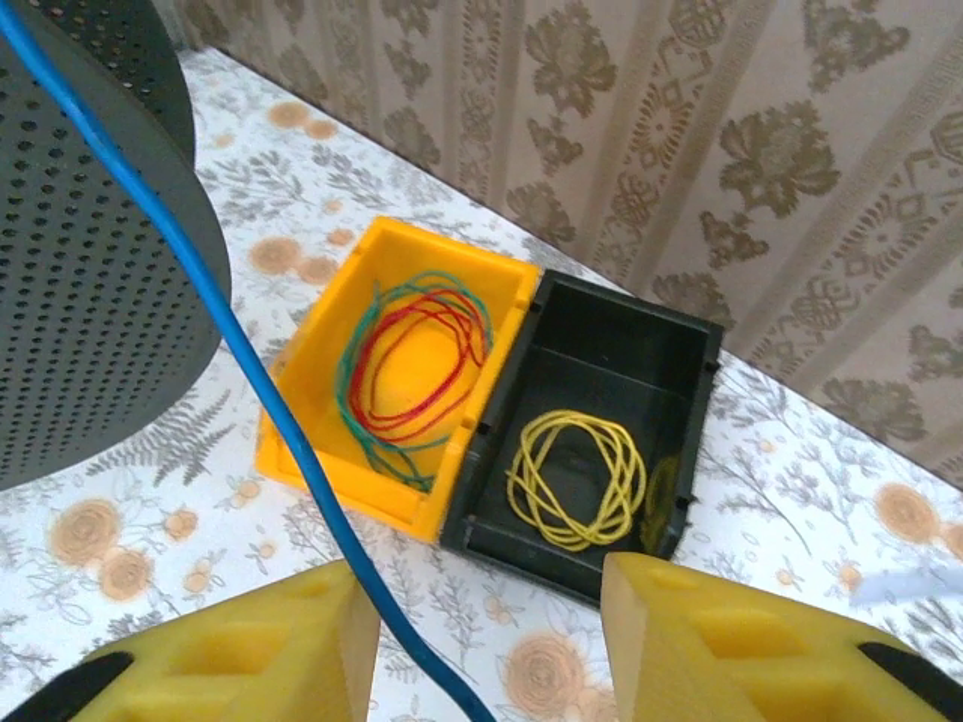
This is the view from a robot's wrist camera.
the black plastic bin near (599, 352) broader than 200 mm no
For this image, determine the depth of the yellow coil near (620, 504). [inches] Maybe 15 in.
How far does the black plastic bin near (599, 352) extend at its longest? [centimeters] 18 cm, roughly.
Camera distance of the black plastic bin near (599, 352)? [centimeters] Somewhere near 42 cm.
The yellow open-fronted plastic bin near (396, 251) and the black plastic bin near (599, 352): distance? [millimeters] Approximately 160 mm.
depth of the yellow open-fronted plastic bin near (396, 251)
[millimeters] It's about 408 mm away.
